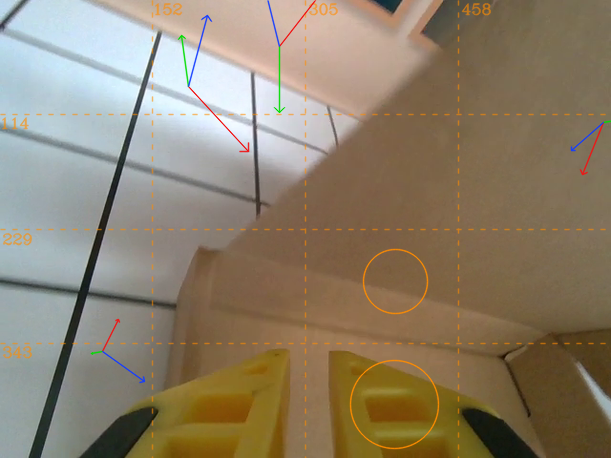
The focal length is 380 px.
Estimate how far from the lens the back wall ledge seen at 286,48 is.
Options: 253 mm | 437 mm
437 mm
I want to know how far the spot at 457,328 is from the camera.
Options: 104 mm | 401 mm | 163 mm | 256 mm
256 mm
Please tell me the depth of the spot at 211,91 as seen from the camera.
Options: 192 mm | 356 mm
356 mm
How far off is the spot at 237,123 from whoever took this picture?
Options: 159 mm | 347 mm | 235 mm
347 mm
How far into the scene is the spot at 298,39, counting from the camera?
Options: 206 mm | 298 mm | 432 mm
432 mm
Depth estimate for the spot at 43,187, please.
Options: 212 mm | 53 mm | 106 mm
212 mm
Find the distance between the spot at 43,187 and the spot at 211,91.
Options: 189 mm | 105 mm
189 mm
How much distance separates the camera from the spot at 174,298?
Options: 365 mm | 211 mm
211 mm
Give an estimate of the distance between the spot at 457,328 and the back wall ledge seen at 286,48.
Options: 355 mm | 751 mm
355 mm
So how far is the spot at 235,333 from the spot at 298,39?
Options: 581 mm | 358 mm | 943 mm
358 mm
